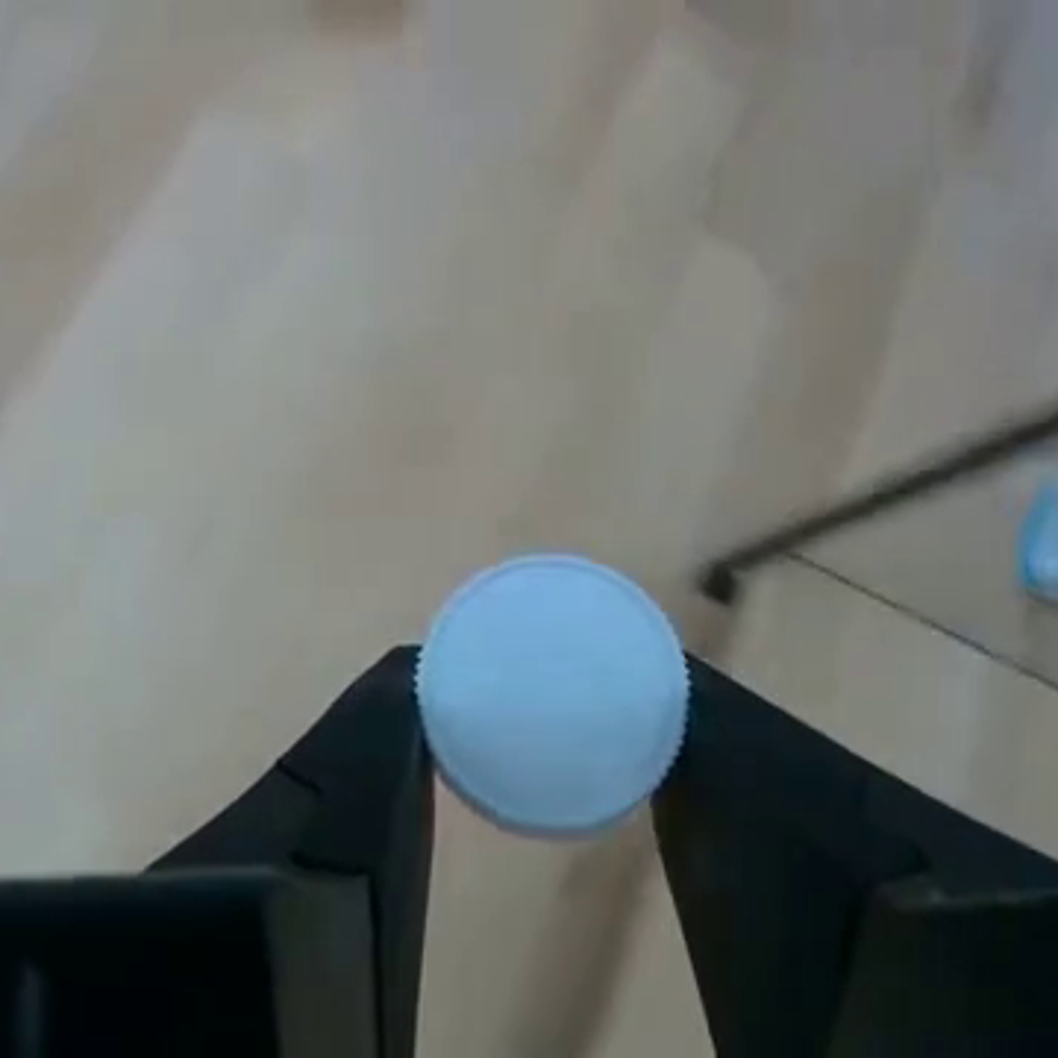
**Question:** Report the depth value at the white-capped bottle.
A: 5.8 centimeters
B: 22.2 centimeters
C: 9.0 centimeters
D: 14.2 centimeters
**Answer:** C

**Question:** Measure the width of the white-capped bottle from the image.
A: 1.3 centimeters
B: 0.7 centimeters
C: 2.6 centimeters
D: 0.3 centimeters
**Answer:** C

